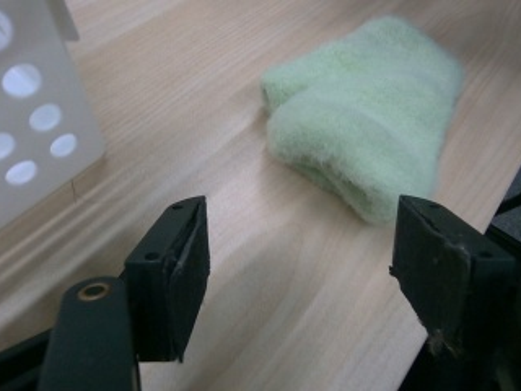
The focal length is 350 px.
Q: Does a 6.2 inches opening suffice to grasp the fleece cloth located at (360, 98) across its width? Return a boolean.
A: True
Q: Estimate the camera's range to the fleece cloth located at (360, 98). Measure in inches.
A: 5.4 inches.
